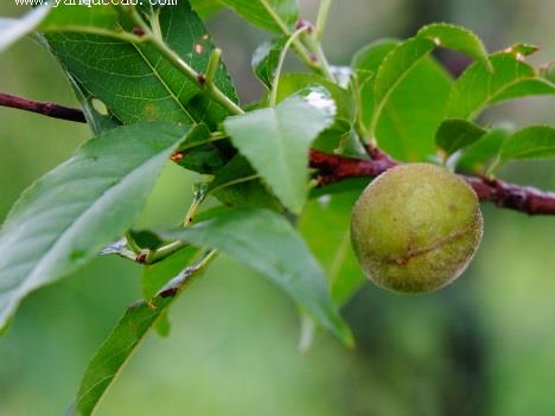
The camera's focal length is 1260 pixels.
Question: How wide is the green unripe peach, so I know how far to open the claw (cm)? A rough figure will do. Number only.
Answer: 4

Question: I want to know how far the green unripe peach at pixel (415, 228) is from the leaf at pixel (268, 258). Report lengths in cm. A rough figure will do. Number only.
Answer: 9

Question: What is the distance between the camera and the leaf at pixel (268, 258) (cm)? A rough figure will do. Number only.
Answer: 31

